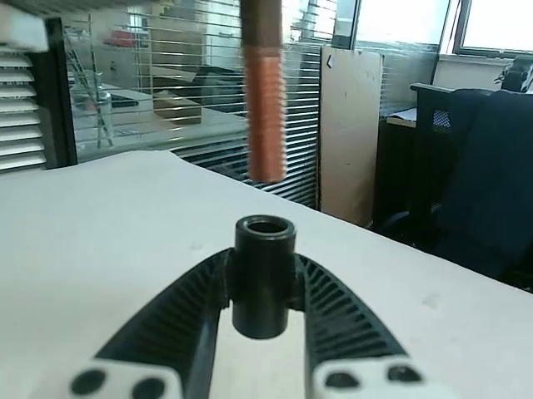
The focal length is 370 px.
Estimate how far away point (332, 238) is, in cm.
50.3
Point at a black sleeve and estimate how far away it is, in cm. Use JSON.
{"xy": [265, 286], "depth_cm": 12.7}
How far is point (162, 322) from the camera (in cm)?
9.6
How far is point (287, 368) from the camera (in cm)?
29.5
